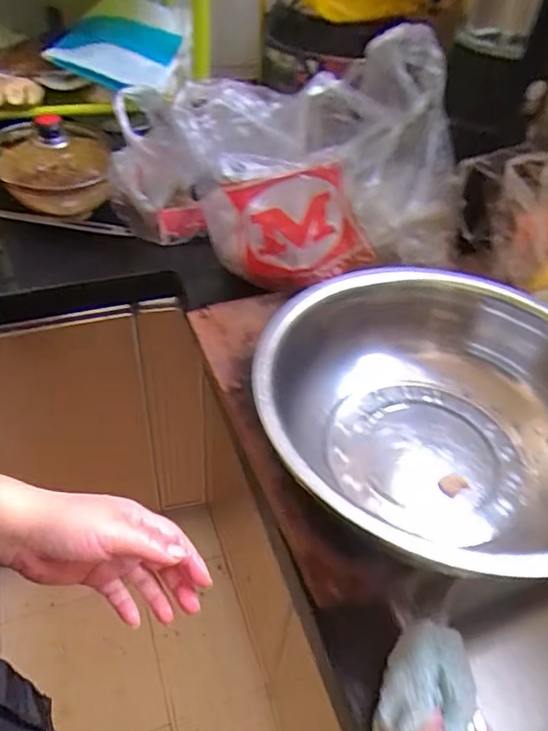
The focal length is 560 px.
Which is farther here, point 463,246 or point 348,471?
point 463,246

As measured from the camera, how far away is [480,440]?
1.866 ft

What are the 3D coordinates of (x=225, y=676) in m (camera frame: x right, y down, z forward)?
(-0.100, 0.646, 1.155)

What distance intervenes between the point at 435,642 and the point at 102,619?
98.4 centimetres

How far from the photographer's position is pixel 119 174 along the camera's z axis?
815 mm

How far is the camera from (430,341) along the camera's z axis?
57.6cm

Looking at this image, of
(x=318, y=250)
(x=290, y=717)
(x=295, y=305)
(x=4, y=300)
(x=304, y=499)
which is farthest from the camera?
(x=290, y=717)

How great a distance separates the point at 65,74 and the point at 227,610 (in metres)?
1.11

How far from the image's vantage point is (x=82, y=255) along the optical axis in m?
0.88

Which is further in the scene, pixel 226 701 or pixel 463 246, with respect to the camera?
pixel 226 701

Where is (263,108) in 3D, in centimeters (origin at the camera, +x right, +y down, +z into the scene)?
(-1.3, -29.9, 64.7)

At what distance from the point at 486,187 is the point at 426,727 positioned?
0.65 m

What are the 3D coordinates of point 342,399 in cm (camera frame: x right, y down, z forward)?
(7.3, 3.6, 59.2)

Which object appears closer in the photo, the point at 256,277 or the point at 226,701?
the point at 256,277

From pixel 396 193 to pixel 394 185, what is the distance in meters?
0.01

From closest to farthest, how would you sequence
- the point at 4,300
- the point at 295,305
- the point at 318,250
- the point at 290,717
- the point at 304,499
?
1. the point at 304,499
2. the point at 295,305
3. the point at 318,250
4. the point at 4,300
5. the point at 290,717

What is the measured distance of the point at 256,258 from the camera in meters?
0.69

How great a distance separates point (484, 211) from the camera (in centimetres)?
78.8

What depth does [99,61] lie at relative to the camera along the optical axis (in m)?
0.88

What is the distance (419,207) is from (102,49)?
0.56 metres

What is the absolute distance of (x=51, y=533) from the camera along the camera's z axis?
0.36m

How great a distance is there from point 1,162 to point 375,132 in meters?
0.60

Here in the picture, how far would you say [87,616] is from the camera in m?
1.21
